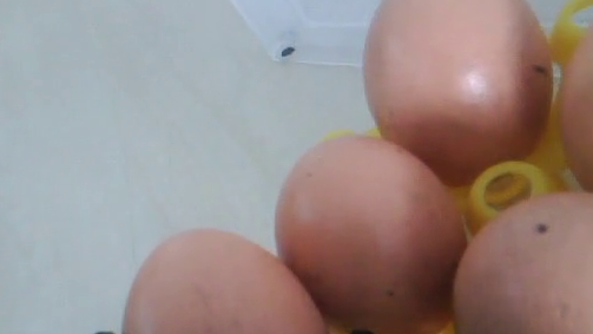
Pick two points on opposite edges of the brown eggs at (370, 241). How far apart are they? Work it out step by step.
True span ≈ 4.1 cm
Opposite edges: (338, 324), (406, 151)
Span in the image = √((406 - 338)² + (324 - 151)²) = 186 px
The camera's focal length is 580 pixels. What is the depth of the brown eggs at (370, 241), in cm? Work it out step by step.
Depth = focal length · true span / span in the image = 580 · 4.1 / 186 = 12.8 cm
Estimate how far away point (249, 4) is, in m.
0.289
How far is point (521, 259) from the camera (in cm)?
9.5
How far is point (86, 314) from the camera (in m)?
0.257
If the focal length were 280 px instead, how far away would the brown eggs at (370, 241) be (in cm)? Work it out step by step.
Depth = focal length · true span / span in the image = 280 · 4.1 / 186 = 6.2 cm
